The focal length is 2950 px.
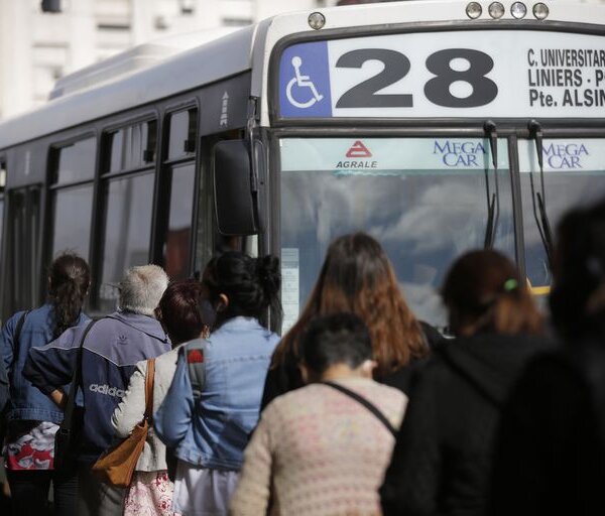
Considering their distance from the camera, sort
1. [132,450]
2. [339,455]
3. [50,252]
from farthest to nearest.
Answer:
[50,252] → [132,450] → [339,455]

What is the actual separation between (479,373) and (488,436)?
17 centimetres

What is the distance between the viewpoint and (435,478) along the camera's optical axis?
607 cm

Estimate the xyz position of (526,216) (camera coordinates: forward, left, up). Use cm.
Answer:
(1337, -102, 19)

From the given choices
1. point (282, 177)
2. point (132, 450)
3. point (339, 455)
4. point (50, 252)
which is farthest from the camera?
point (50, 252)

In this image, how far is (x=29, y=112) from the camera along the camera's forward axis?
71.9ft

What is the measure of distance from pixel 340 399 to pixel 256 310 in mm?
2139

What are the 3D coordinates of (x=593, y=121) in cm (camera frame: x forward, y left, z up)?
(1379, -136, 64)

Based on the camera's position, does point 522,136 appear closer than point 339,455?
No

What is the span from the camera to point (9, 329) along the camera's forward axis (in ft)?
45.1

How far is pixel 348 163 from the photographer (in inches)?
524

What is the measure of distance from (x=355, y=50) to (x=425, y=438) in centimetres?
765

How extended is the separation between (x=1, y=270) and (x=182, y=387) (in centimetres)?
1256

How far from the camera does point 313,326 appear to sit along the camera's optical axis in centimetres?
757

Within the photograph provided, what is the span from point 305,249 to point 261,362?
3817 mm

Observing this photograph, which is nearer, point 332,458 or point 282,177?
point 332,458

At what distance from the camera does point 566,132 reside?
13.7m

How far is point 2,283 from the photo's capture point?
21.7 meters

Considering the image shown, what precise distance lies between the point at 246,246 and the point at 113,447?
2344 millimetres

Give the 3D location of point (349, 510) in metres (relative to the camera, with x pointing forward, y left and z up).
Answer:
(7.23, -0.11, -0.62)

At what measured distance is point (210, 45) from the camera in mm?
15359

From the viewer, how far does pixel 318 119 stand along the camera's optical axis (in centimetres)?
1335

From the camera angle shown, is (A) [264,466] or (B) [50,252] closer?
(A) [264,466]
